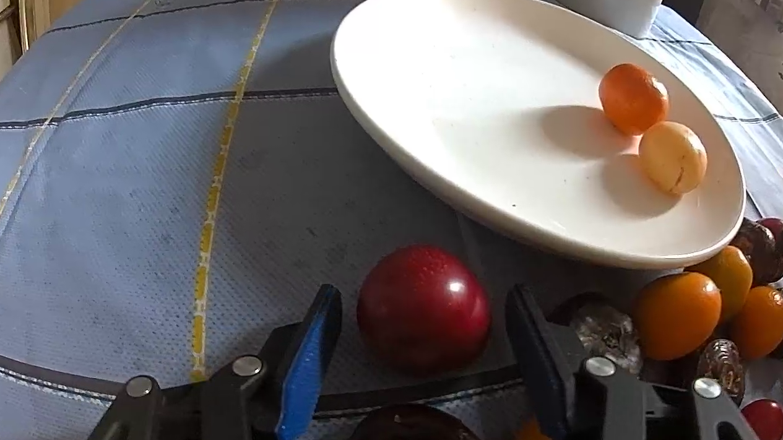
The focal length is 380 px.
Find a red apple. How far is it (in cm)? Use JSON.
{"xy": [423, 315], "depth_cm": 9.6}
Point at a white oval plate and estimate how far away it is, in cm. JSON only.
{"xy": [459, 90], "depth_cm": 21.6}
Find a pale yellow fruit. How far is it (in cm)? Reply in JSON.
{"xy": [673, 158], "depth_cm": 17.0}
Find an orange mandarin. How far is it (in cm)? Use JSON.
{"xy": [634, 99], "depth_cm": 19.1}
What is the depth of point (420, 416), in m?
0.09
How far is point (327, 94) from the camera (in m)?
0.21
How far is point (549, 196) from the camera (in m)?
0.17
